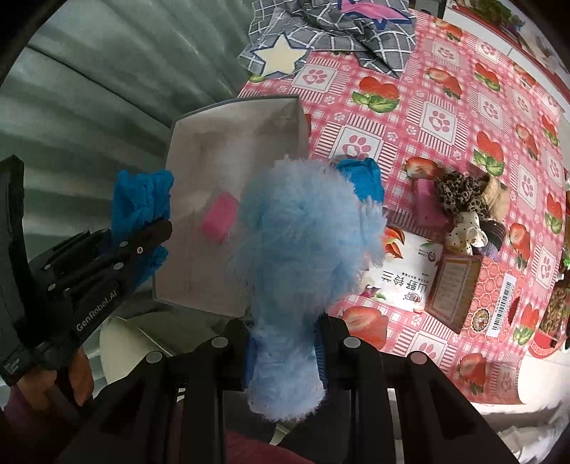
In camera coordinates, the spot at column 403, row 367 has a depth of 0.07 m.
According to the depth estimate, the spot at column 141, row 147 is 0.56 m from the camera.
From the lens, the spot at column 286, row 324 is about 0.10 m away.
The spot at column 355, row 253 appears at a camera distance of 0.11 m.
